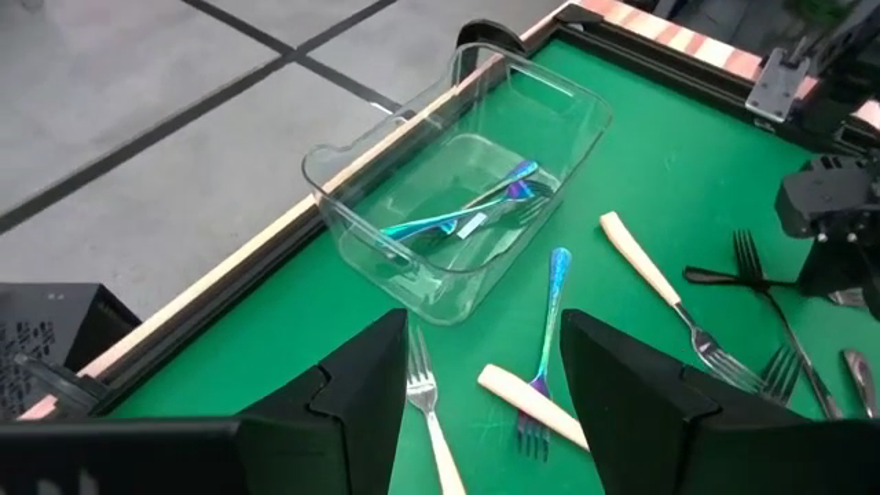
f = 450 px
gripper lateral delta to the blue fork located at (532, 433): Right by 5.6 centimeters.
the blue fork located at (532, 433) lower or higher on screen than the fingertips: Lower.
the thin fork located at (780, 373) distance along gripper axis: 22.7 centimeters.
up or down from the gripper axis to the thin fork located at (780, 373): Down.
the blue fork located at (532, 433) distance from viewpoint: 33.6 centimeters.
